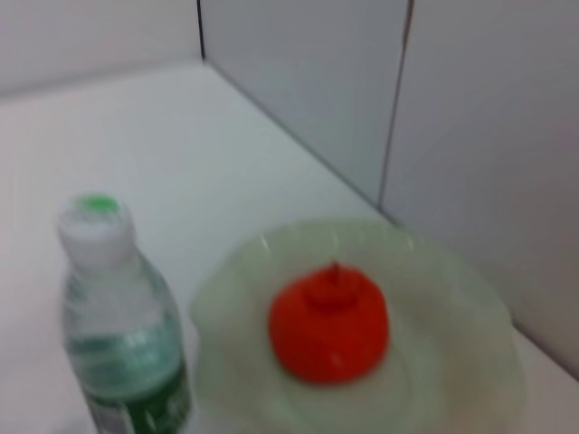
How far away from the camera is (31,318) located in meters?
0.431

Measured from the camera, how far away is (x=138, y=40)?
745mm

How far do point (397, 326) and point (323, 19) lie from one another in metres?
0.295

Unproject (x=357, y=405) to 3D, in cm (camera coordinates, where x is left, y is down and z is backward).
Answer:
(-4.3, 12.8, -37.6)

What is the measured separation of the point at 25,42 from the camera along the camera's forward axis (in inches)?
26.65

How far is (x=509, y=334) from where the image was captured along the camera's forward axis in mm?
367

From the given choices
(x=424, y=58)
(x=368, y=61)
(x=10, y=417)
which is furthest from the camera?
(x=368, y=61)

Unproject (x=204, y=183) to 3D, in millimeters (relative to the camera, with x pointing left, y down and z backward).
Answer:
(95, -36, -575)

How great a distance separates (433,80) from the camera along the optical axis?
1.402 feet

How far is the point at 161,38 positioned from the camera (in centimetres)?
75.9

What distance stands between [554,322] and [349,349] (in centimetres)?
15.8

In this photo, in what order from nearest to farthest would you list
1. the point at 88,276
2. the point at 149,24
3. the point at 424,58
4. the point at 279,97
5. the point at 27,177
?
the point at 88,276 → the point at 424,58 → the point at 27,177 → the point at 279,97 → the point at 149,24

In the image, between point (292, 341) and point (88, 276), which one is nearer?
point (88, 276)

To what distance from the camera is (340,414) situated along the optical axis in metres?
0.371

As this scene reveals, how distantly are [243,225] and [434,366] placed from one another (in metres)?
0.220

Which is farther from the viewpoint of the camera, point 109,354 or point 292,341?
point 292,341

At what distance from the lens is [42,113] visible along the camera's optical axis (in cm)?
67.2

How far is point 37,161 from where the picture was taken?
59.6cm

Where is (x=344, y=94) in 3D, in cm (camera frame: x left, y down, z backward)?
(-4.7, -12.1, -53.4)

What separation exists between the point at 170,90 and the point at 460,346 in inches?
20.12

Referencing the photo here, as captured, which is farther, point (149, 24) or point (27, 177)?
point (149, 24)

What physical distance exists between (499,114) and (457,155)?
55 millimetres

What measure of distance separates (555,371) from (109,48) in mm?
641
